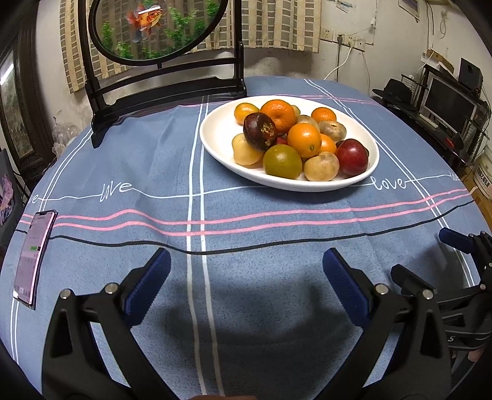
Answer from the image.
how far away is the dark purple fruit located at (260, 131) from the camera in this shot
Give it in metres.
0.176 metres
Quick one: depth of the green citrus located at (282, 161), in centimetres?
16.9 centimetres
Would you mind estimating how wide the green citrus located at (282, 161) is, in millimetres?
38 millimetres
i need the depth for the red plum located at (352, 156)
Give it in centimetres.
17.2 centimetres
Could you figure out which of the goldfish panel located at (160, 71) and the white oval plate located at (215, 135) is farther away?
the goldfish panel
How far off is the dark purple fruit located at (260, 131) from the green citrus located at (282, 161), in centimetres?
3.6 centimetres
